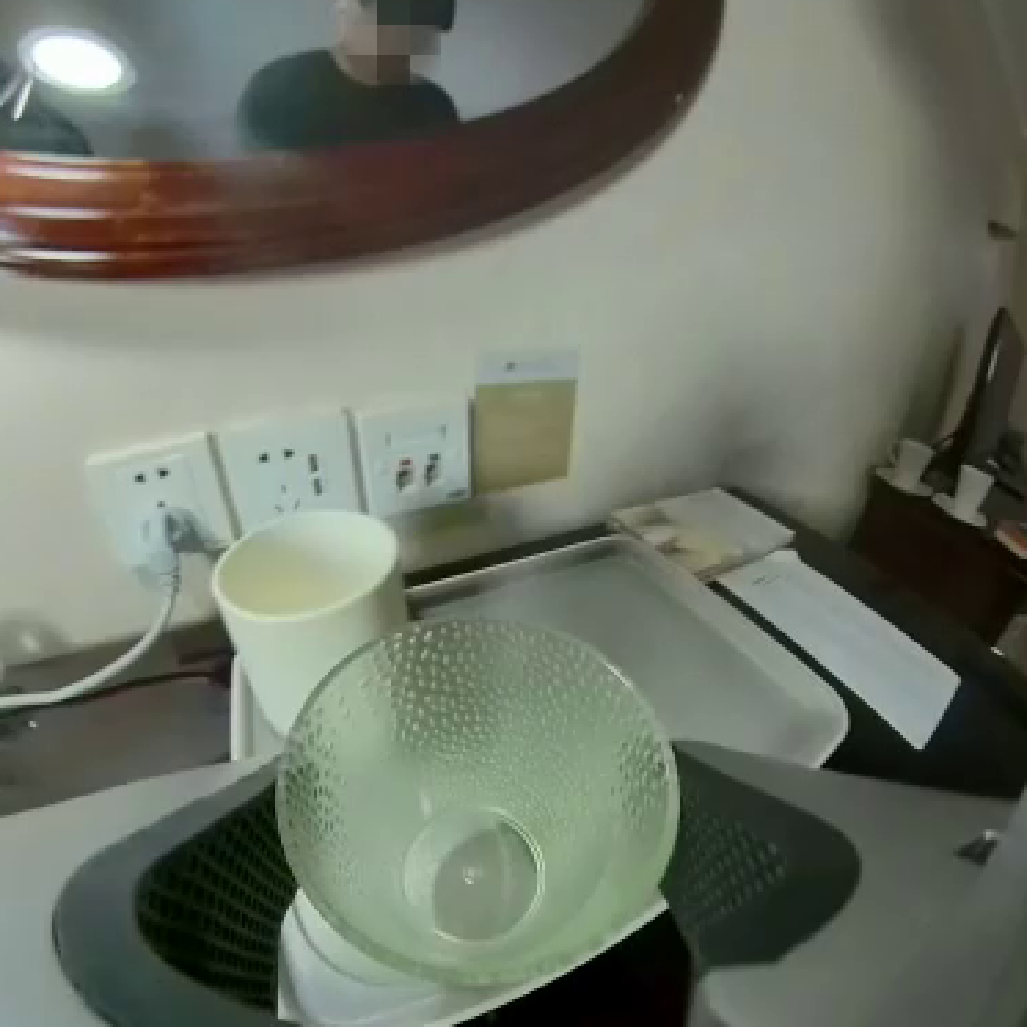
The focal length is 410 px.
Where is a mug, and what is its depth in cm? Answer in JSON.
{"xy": [309, 596], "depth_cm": 20.0}
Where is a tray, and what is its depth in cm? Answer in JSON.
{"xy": [700, 634], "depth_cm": 26.8}
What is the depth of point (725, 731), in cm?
20.4
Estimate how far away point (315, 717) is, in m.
0.08
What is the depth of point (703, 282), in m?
0.35
